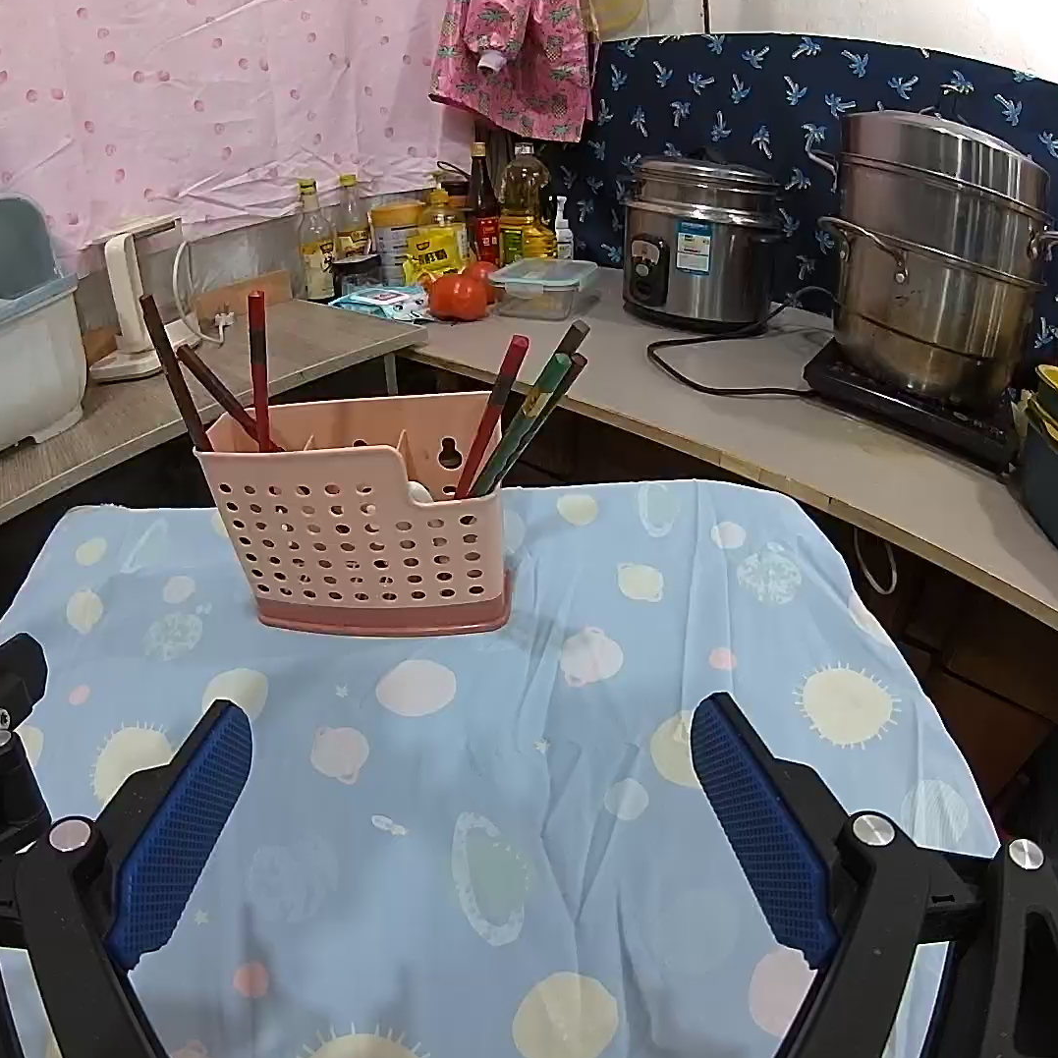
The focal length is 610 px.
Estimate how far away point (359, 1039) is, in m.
0.20
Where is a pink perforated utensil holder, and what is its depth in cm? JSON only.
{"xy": [335, 547], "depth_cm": 37.7}
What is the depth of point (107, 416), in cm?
65.5
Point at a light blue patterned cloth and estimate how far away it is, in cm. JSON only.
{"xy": [472, 919], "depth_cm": 25.3}
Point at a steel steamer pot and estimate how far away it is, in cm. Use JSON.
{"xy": [941, 228], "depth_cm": 42.1}
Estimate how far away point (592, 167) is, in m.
1.12
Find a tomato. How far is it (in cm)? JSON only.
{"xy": [456, 295], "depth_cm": 88.9}
